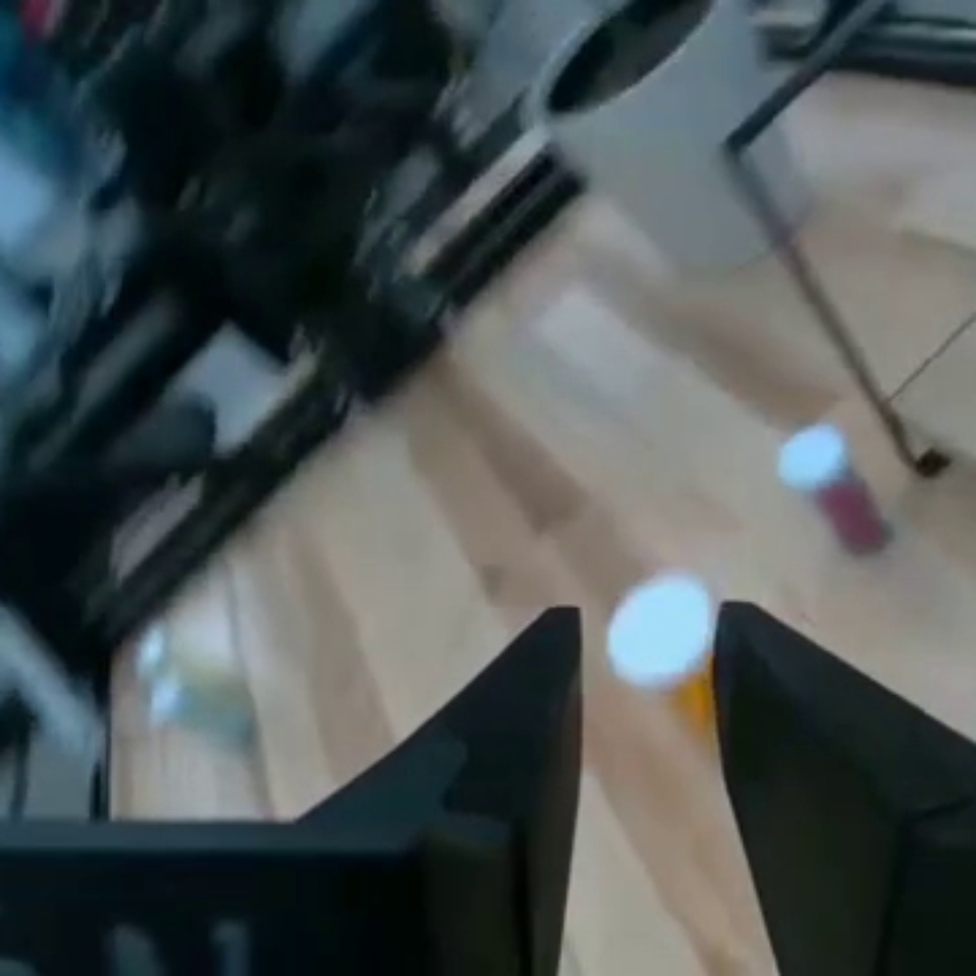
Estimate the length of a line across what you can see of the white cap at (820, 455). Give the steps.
Actual span ≈ 2.8 cm
Opposite edges: (780, 475), (846, 443)
Span in pixels = √((846 - 780)² + (475 - 443)²) = 73 px
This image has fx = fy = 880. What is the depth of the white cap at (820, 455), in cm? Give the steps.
Depth = focal length × actual span / span in pixels = 880 × 2.8 / 73 = 33.8 cm
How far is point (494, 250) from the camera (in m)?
0.773
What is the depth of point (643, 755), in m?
0.391
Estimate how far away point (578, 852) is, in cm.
38.1
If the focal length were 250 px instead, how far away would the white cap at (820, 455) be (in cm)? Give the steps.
Depth = focal length × actual span / span in pixels = 250 × 2.8 / 73 = 9.6 cm
